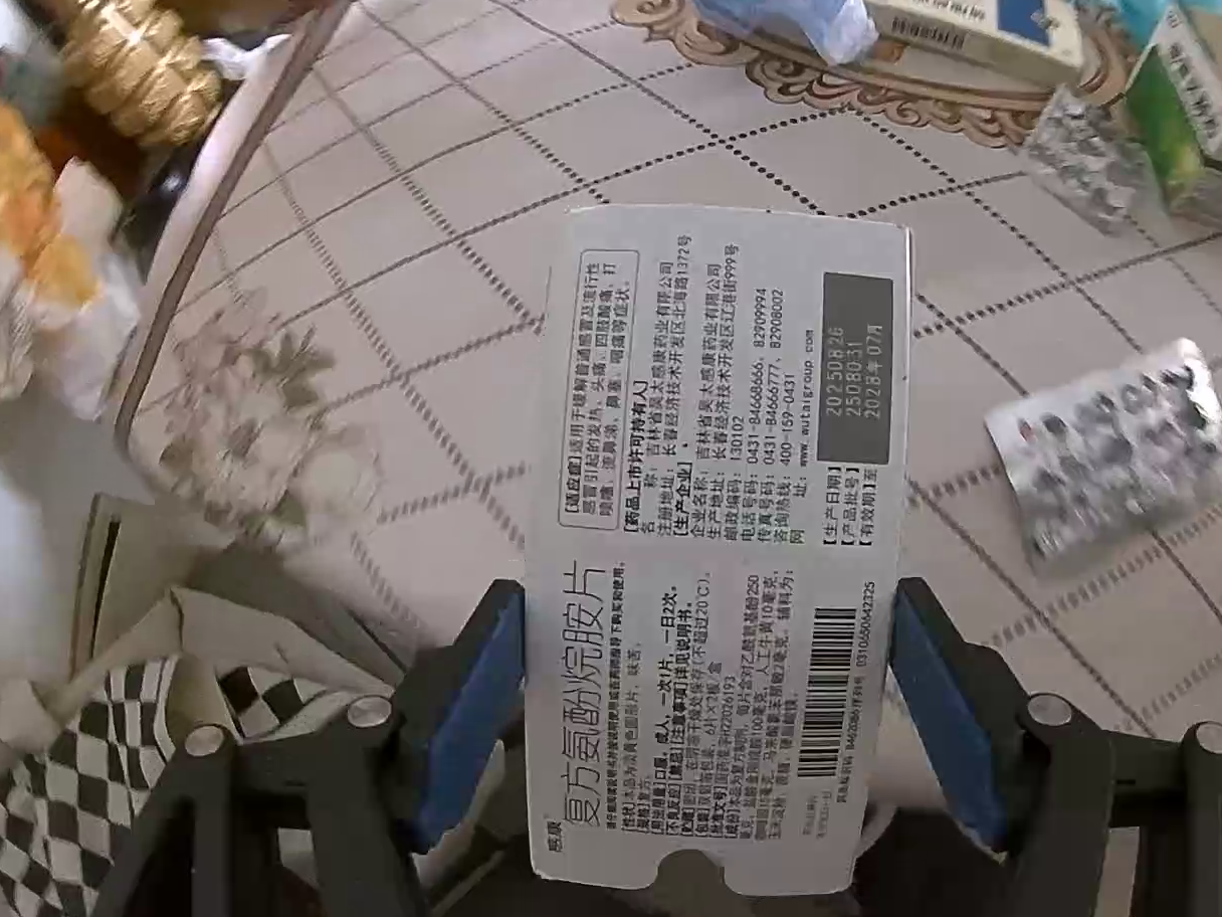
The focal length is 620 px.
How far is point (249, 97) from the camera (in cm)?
28.7
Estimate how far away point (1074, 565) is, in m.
0.191
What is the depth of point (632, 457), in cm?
10.7
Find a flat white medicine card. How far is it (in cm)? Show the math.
Pixel: (718, 485)
Edges: (526, 537), (896, 561)
Size in the image = sqrt((896 - 526)**2 + (561 - 537)**2) = 371 px
Real size ~ 6.7 cm
Depth = focal length * real size / size in the image = 620 * 6.7 / 371 = 11.2 cm
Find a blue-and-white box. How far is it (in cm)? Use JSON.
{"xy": [973, 11], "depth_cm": 26.5}
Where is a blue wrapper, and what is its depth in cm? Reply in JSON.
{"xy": [783, 3], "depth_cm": 25.5}
